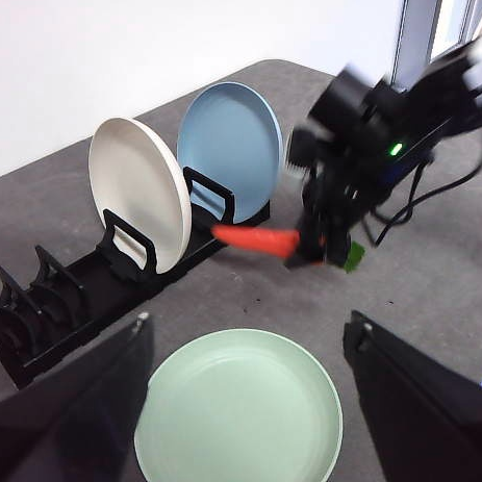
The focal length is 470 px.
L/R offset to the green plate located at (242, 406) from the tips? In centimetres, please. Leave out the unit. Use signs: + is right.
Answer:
-1.0
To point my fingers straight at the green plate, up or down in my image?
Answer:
down
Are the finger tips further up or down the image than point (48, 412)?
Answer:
up
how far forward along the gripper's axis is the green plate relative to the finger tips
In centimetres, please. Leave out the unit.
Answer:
28.3
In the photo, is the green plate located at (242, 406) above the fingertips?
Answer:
no
